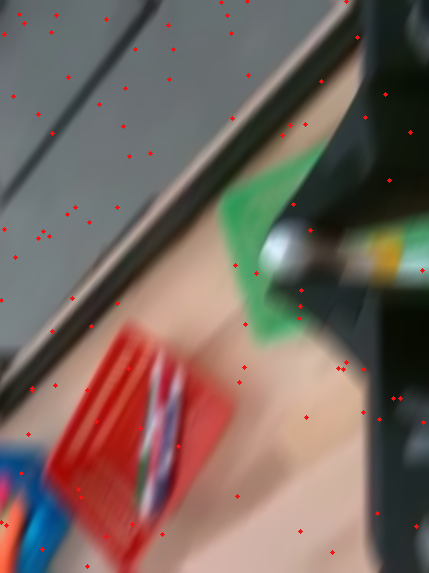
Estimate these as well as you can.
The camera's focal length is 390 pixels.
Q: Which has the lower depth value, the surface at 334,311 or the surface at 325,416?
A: Checking the surface at 334,311 against the surface at 325,416, the one with less depth is the surface at 334,311.
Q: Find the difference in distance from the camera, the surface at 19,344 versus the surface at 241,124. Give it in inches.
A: How much farther the surface at 19,344 is than the surface at 241,124 from the camera: 52.4 in.
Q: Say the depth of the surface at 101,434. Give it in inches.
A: The estimated depth of the surface at 101,434 from the camera is 13.9 in.
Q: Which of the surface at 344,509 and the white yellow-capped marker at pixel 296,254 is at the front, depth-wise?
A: Between the white yellow-capped marker at pixel 296,254 and the surface at 344,509, the nearer to the camera turns out to be the white yellow-capped marker at pixel 296,254.
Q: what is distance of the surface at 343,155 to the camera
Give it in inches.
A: From the lens, the surface at 343,155 is about 2.6 in away.
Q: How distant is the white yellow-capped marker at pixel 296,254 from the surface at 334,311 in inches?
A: Going straight from the surface at 334,311 to the white yellow-capped marker at pixel 296,254 covers 0.9 in.
